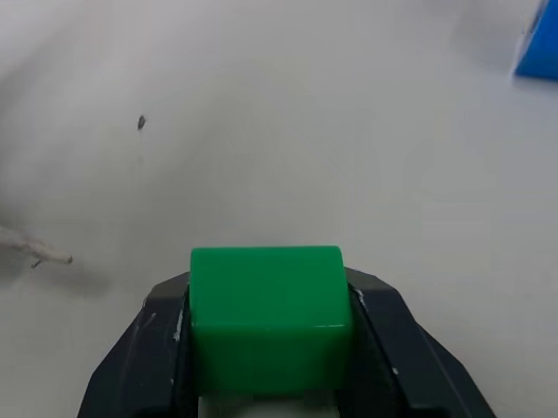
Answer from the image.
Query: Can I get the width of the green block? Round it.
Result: 1 inch
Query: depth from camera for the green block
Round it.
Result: 3 inches
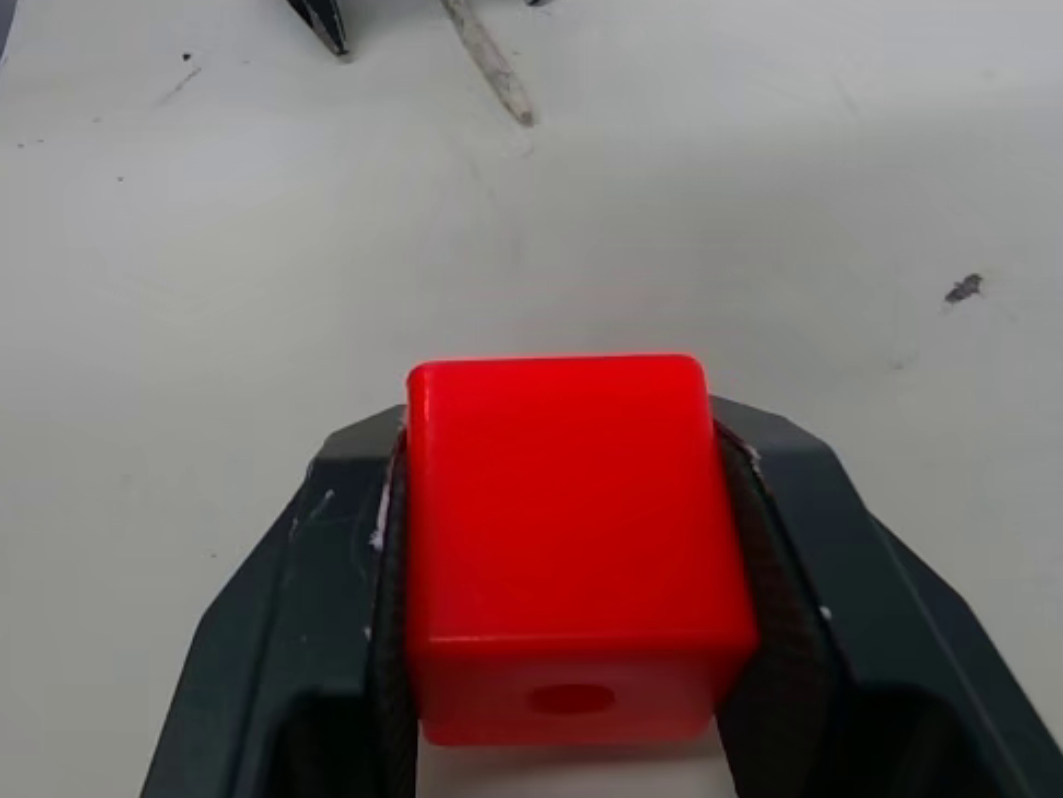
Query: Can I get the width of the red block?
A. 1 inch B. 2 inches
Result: A
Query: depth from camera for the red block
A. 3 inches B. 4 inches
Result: A
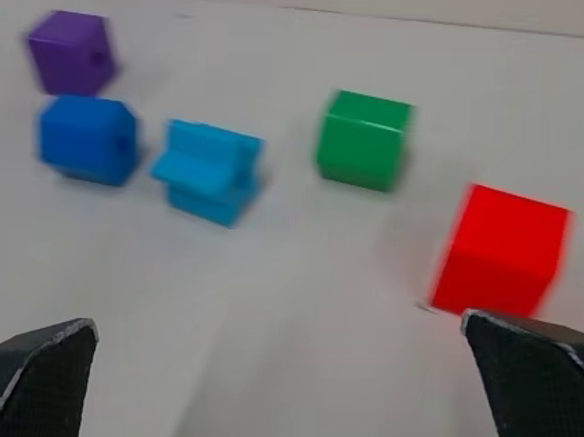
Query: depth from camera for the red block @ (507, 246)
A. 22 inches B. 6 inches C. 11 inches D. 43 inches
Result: B
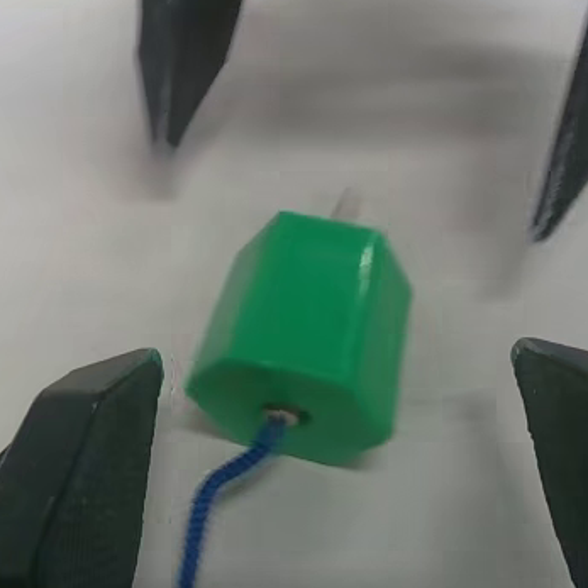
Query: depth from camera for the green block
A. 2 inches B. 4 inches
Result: B
